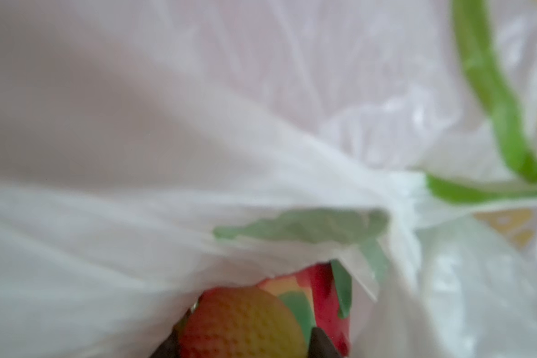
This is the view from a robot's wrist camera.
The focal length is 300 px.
Based on the hand-eye camera, up or down to aim at the small bumpy red-yellow fruit located at (242, 338)? up
